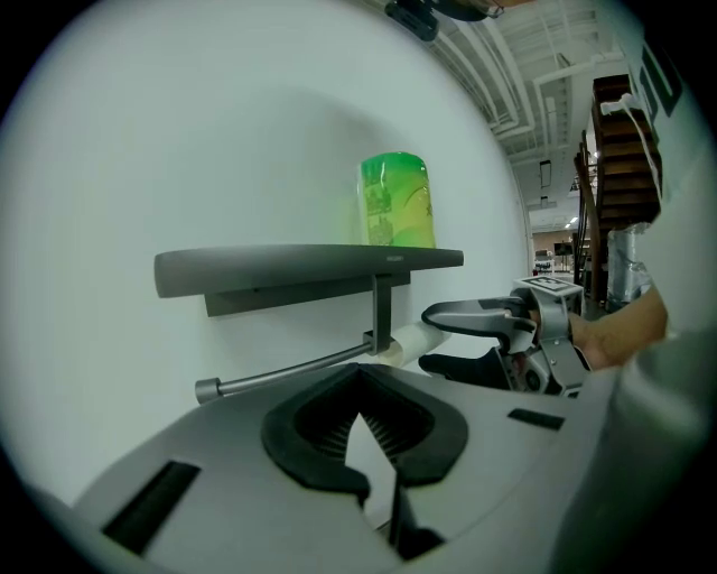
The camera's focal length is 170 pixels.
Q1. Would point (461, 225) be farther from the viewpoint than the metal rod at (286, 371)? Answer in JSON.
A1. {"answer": true}

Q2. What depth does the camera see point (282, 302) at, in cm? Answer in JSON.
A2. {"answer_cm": 16.9}

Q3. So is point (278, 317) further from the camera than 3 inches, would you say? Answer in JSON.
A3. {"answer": true}

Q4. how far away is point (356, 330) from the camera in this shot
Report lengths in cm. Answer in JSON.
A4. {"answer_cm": 22.5}

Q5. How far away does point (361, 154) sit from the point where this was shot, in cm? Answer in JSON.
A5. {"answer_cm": 22.1}

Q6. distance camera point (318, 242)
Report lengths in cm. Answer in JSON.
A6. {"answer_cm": 19.2}

